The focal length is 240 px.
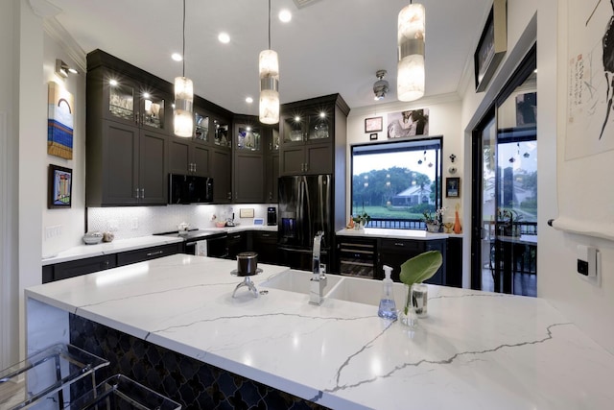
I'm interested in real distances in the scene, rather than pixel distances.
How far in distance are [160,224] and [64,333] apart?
7.85ft

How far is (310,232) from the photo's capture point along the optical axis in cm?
373

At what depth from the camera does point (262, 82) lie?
4.59 ft

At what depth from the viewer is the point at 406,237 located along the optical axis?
3295mm

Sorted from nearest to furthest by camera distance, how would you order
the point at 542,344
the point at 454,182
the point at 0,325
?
1. the point at 542,344
2. the point at 0,325
3. the point at 454,182

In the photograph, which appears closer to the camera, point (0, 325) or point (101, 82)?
point (0, 325)

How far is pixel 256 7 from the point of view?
199 centimetres

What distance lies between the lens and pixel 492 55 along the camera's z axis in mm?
1719

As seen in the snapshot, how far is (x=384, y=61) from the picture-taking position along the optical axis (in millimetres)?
2766

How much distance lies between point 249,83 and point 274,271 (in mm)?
2701

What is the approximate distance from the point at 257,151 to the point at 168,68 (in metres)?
1.96

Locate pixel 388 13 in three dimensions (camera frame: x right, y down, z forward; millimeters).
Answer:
(689, -1623, 2074)

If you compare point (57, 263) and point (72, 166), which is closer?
point (57, 263)

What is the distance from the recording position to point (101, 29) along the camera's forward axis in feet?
7.52

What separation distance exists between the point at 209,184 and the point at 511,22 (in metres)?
3.93

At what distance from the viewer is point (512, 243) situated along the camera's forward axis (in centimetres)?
185

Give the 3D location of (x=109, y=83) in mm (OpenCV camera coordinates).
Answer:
(-2206, -1363, 2730)

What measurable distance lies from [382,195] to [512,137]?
7.97 ft

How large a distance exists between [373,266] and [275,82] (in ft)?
9.33

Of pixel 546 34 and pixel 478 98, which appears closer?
pixel 546 34

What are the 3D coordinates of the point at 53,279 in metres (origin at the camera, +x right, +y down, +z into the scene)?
(-2.17, 0.64, 2.08)

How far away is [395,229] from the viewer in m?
4.14

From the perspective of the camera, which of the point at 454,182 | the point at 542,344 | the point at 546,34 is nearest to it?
the point at 542,344
